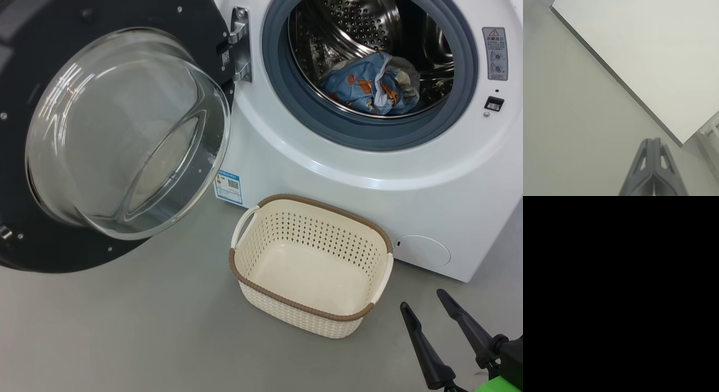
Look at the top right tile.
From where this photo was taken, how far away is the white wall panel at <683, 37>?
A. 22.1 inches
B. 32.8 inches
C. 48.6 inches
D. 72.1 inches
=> C
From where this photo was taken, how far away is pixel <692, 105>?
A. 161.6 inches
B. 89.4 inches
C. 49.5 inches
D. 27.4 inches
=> C
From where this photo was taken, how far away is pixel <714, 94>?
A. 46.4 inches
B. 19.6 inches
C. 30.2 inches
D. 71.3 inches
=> A
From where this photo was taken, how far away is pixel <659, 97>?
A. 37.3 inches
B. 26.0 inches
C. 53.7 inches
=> C
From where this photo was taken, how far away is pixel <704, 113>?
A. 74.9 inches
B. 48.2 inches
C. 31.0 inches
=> B
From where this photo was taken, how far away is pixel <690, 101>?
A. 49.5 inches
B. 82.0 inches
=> A
